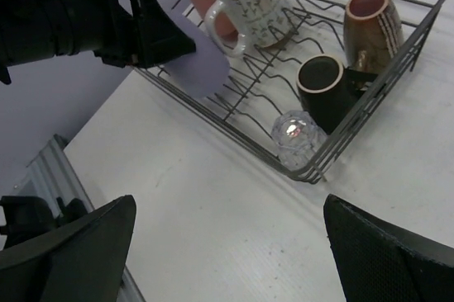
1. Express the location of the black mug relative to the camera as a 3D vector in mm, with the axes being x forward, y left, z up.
(327, -98, 64)
